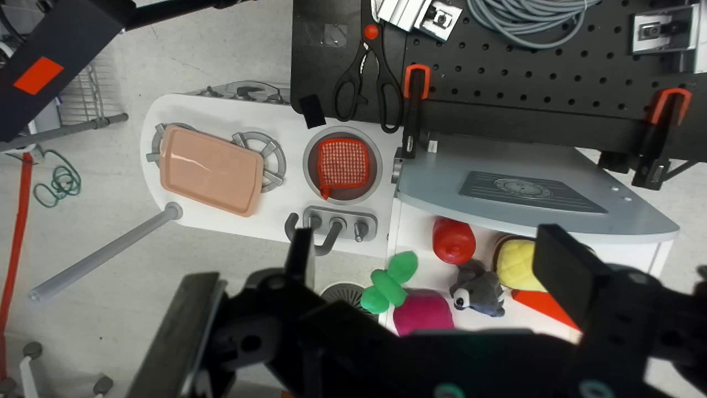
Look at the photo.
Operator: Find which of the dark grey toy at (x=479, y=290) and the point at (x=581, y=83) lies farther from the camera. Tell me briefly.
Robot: The point at (x=581, y=83).
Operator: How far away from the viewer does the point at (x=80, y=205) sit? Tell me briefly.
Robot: Depth: 61.6 in.
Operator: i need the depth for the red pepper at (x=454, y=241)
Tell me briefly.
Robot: The camera is 14.4 in from the red pepper at (x=454, y=241).
